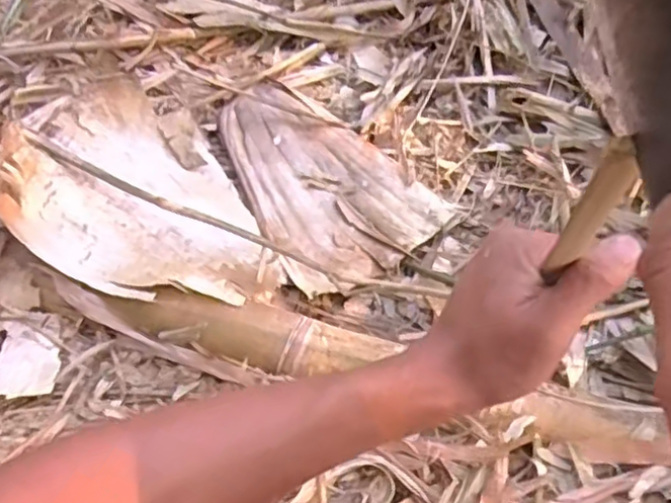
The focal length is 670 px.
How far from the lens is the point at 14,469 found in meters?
0.292

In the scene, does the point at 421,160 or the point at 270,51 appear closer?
the point at 421,160

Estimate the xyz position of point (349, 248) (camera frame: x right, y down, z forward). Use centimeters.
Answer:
(1.9, -0.4, 86.5)

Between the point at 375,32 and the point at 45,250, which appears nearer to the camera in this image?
the point at 45,250

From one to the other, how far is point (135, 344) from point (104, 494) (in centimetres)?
47.1

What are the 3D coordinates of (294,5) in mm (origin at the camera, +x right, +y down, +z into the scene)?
(-69, -413, 1129)

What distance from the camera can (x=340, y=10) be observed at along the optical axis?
1118 millimetres

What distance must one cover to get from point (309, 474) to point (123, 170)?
0.644 metres

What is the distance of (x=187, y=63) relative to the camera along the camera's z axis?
1.029m

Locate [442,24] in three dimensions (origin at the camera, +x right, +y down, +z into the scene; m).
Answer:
(0.171, -0.362, 1.066)

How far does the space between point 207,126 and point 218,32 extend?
19.0 cm

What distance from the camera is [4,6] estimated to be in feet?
3.429

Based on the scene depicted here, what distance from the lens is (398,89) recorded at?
1.001 m

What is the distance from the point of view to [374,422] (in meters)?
0.321

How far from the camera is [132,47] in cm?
103.7

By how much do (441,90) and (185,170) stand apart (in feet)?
1.322

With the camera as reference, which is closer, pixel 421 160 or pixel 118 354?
pixel 118 354

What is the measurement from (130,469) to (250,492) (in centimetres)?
5.5

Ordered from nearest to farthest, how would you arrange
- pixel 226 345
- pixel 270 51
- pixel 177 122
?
pixel 226 345, pixel 177 122, pixel 270 51

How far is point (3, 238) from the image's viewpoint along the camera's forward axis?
2.482ft

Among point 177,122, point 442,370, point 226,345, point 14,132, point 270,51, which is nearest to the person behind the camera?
point 442,370

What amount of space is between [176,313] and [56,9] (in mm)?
607

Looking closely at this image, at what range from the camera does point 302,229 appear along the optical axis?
87.9 centimetres
